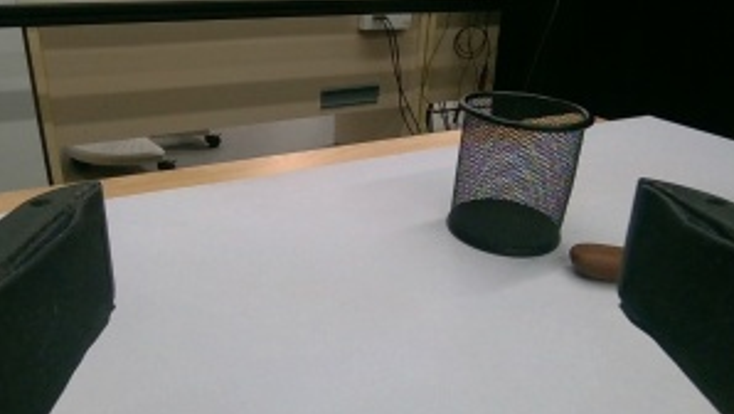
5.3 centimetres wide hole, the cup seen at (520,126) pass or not nope
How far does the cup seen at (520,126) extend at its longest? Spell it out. thirteen centimetres
